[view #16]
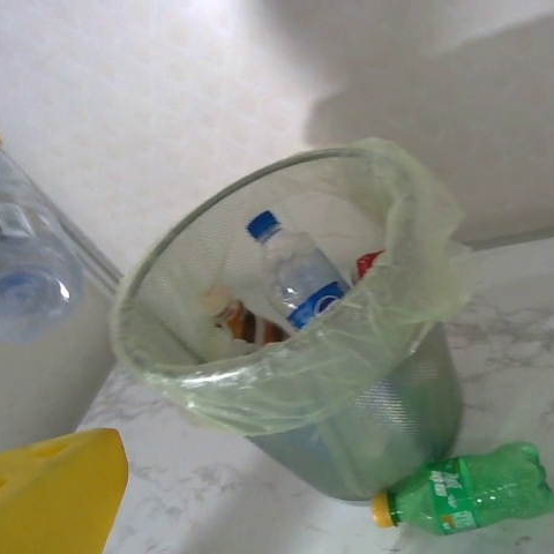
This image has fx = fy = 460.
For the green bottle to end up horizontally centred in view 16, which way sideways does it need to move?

left

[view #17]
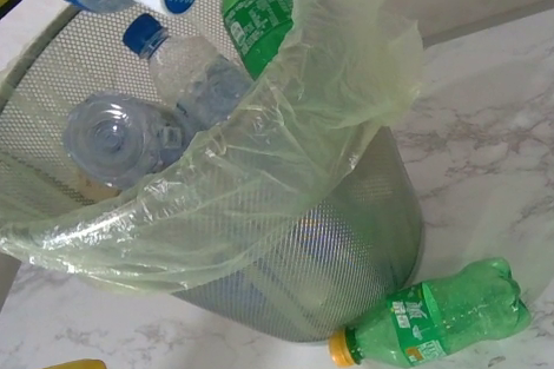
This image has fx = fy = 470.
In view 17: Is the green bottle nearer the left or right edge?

right

